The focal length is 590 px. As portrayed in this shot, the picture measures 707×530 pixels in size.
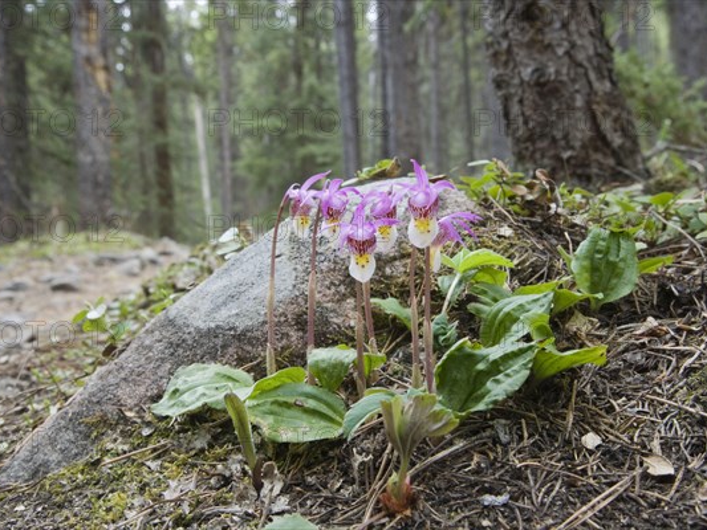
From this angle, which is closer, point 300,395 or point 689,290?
point 300,395

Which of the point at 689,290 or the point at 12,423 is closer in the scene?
the point at 689,290

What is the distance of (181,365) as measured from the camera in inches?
84.8

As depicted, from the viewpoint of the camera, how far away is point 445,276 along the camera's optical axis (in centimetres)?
218

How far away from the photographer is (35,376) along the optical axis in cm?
324

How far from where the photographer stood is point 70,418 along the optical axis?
2.11 metres

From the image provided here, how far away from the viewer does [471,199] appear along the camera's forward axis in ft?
8.90

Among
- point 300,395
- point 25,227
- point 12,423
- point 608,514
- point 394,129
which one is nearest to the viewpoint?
point 608,514

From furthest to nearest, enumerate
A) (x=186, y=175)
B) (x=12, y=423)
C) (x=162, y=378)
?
(x=186, y=175) > (x=12, y=423) > (x=162, y=378)

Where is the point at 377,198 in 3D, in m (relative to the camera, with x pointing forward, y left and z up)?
(1.64, -0.07, 0.19)

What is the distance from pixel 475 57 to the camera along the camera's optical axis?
21671 millimetres

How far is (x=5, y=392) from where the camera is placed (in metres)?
3.10

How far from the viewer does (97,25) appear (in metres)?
8.58

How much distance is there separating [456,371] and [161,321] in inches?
50.7

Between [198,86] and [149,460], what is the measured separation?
37.5 feet

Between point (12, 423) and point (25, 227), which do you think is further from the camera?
point (25, 227)

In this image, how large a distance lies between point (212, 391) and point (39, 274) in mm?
5396

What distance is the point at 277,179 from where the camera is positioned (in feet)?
49.8

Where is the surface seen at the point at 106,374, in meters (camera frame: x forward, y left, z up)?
(2.22, 0.94, -0.42)

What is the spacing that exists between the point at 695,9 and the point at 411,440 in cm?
1140

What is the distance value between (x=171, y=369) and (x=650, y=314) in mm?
1749

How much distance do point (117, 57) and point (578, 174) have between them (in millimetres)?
11289

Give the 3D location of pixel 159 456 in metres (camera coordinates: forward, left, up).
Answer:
(1.87, 0.62, -0.62)
